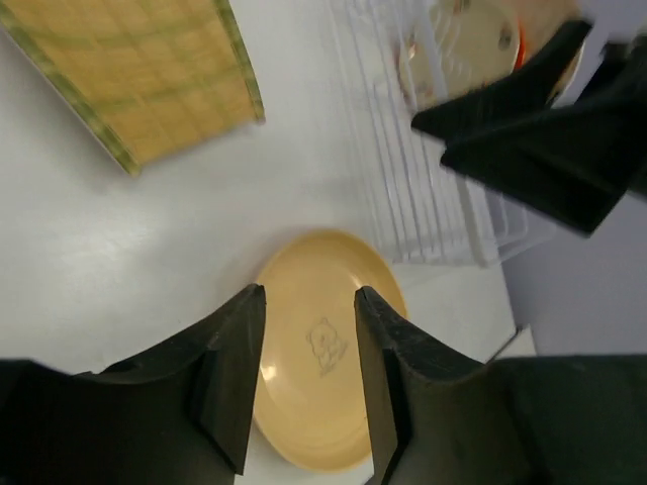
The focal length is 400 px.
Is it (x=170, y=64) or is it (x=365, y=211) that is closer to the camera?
(x=170, y=64)

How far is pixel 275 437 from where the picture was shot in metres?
0.302

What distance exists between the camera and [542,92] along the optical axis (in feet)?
0.861

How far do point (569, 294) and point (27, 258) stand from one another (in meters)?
0.787

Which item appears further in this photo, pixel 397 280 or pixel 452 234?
pixel 452 234

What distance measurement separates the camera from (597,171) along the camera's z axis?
19.5 cm

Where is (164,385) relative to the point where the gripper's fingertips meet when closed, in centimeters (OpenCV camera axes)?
(-1.8, 0.4, -9.2)

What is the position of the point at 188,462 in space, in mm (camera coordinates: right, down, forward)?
(-24, 38, 69)

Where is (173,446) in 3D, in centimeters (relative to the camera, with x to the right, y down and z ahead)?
(-2.4, 3.1, 6.2)

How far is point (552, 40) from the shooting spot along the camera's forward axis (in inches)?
10.00

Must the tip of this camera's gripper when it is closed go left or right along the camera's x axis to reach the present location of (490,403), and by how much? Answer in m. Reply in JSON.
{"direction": "right", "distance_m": 0.022}

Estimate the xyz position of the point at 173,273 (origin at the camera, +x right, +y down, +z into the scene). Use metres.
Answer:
(-0.103, 0.017, 0.266)

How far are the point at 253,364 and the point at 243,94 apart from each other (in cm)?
24.2

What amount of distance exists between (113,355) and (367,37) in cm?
46.8

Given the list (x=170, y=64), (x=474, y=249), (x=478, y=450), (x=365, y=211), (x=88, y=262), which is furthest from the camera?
(x=365, y=211)

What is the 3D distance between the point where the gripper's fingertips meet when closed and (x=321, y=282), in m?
0.219

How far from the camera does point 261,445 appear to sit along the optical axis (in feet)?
0.963

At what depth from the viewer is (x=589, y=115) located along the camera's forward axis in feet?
0.611

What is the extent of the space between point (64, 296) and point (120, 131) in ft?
0.322

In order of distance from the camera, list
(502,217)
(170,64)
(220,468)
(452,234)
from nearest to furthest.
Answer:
1. (220,468)
2. (170,64)
3. (452,234)
4. (502,217)

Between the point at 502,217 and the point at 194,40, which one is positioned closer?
the point at 194,40

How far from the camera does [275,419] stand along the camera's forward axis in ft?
1.002

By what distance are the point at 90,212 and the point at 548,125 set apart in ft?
0.839

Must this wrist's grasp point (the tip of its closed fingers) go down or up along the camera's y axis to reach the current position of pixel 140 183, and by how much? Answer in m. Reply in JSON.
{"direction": "up", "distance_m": 0.059}

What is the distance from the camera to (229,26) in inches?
11.82

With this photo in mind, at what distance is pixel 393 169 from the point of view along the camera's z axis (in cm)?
49.6

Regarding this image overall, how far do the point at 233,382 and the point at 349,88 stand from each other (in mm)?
423
